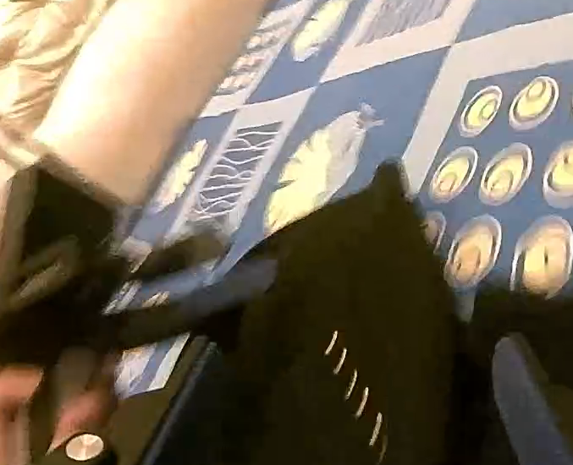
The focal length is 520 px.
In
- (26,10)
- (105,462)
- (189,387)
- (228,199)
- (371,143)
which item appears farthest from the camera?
(26,10)

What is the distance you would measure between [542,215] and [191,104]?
33.64 inches

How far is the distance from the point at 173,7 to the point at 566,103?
0.890 meters

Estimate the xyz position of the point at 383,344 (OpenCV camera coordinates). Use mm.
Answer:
(53, 62, 281)

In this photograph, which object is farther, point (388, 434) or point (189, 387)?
point (388, 434)

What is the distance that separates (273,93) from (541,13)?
452 millimetres

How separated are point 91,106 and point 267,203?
1.878 ft

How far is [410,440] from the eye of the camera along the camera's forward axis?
0.230 m

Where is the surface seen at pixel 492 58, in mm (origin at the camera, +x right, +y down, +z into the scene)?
(147, -126, 343)

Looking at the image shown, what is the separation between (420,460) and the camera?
0.722 ft

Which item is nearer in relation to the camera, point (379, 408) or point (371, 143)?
point (379, 408)

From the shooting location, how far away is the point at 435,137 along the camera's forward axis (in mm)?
356

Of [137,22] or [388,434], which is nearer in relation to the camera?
[388,434]

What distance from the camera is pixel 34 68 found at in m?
0.944

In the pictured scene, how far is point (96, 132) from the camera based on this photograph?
0.937 meters

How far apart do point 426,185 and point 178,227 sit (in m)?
0.482

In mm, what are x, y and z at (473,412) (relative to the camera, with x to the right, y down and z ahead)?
(84, 84, 220)

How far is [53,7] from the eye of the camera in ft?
3.112

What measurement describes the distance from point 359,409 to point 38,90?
3.103 feet

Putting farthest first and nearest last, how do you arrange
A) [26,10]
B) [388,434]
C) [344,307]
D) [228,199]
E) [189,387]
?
[26,10]
[228,199]
[344,307]
[388,434]
[189,387]

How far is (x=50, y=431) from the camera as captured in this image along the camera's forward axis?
250 millimetres

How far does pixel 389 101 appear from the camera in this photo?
17.27 inches

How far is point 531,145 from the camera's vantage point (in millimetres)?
271
